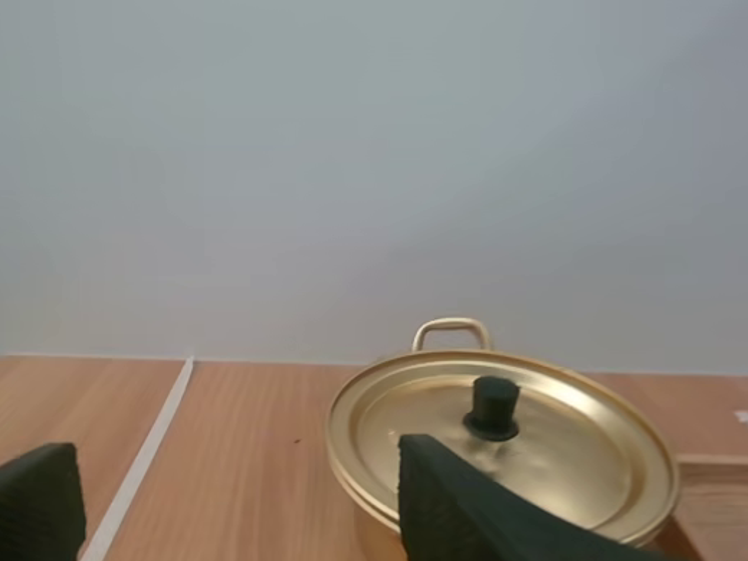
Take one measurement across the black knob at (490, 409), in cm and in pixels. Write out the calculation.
Real span ≈ 3.2 cm
Edge pixels: (489, 440), (492, 376)
Span in pixels = sqrt((492 - 489)^2 + (440 - 376)^2) = 64 px
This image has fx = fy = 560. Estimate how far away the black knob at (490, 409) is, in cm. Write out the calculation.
Depth = focal length * real span / span in pixels = 560 * 3.2 / 64 = 28.0 cm
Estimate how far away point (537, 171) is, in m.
0.424
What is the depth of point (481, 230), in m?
0.448
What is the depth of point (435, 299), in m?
0.477
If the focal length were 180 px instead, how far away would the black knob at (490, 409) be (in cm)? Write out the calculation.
Depth = focal length * real span / span in pixels = 180 * 3.2 / 64 = 9.0 cm
